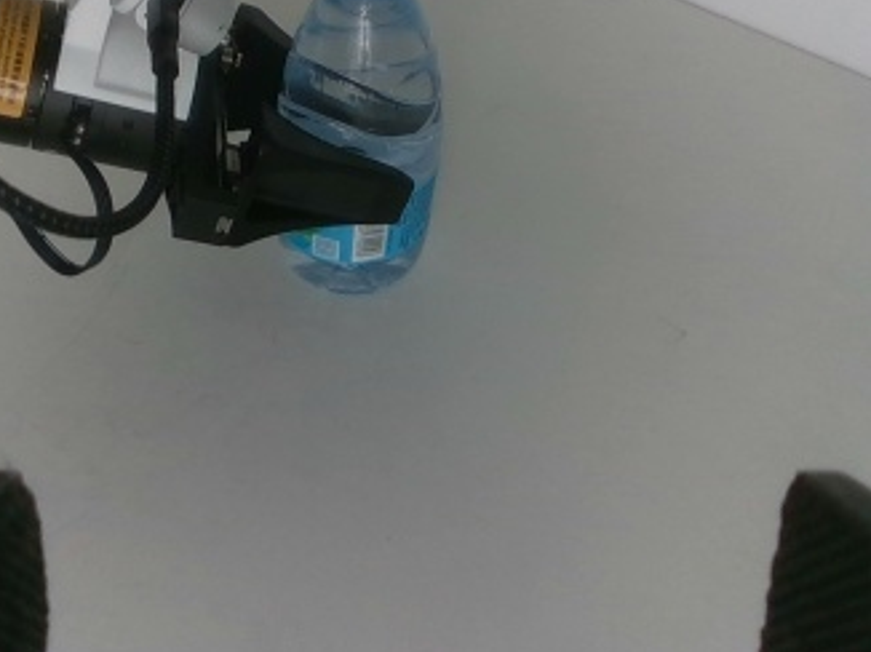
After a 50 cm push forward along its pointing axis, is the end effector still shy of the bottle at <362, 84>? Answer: no
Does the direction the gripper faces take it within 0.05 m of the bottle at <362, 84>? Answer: yes
